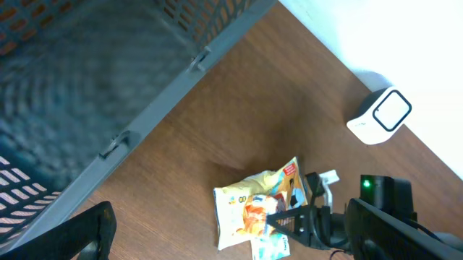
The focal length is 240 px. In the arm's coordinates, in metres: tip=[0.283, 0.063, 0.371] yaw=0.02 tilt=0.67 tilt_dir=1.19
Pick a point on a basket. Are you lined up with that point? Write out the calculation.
Basket: pixel (105, 60)
Spot straight below the gripper: (172, 176)
Gap right in the picture: about -0.133 m
Gap up in the picture: about 0.211 m
Picture right, in the arm's axes = (cos(yaw), sin(yaw)) = (cos(0.02), sin(0.02)) = (1.000, 0.020)
Picture up, in the arm's axes = (-sin(yaw), cos(yaw)) = (-0.020, 1.000)
Move = gap right * picture right + gap up * picture up = -0.133 * (1.000, 0.020) + 0.211 * (-0.020, 1.000) = (-0.137, 0.208) m
Goal = tip + move = (0.283, 0.063) + (-0.137, 0.208) = (0.146, 0.271) m
Distance to move = sqrt((-0.137)^2 + 0.208^2) = 0.249 m
Lined up (within 0.02 m)? 0.249 >= 0.02, so no
